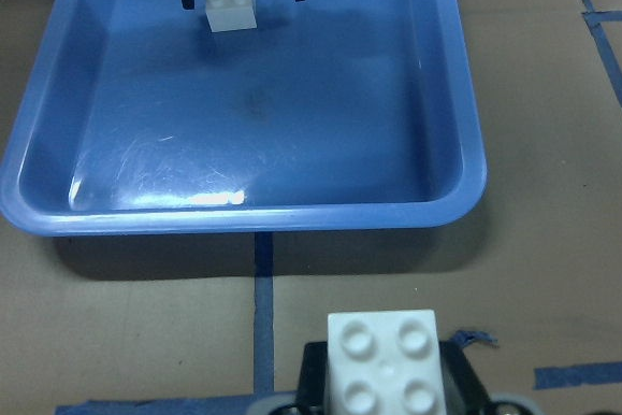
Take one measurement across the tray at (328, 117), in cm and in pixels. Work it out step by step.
Physical size ≈ 26.5 cm
Opposite edges: (28, 85), (471, 85)
Apparent size = 471 − 28 = 443 px
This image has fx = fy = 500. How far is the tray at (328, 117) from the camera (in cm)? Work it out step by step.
Depth = focal length × physical size ÷ apparent size = 500 × 26.5 ÷ 443 = 29.9 cm
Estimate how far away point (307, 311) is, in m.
0.27
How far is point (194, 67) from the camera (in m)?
0.34
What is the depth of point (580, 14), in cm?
36.9
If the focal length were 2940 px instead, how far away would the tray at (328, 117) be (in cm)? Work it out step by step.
Depth = focal length × physical size ÷ apparent size = 2940 × 26.5 ÷ 443 = 175.9 cm
